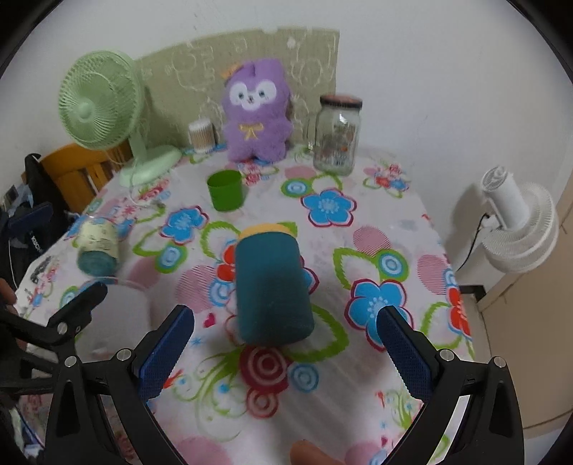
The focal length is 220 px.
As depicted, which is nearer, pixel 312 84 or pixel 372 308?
pixel 372 308

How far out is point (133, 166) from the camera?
0.39 m

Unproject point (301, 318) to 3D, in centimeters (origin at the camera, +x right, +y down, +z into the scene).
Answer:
(1.3, 5.8, 16.5)

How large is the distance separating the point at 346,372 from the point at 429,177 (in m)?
0.57

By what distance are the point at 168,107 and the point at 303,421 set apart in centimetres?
64.4

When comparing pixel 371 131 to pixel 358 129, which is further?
pixel 371 131

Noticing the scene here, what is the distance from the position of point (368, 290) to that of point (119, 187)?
0.54 m

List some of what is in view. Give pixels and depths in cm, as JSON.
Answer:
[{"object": "small green plastic cup", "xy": [225, 190], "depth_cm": 29.0}, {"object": "floral tabletop", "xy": [390, 229], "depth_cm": 29.1}]

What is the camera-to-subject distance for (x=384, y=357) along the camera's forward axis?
17.7 centimetres

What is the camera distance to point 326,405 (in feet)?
0.50

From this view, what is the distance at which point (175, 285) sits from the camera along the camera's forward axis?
235mm

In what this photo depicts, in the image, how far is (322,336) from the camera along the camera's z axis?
0.20m

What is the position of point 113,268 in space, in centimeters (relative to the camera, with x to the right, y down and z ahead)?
(-23.8, 3.3, 23.8)

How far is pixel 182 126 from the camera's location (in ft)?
1.51

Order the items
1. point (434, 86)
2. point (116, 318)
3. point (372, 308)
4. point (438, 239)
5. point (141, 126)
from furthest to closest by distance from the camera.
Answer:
1. point (141, 126)
2. point (434, 86)
3. point (438, 239)
4. point (372, 308)
5. point (116, 318)

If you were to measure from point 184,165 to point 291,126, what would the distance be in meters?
0.25

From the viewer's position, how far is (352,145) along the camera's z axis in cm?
33.7

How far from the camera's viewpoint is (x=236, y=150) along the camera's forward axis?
401 mm
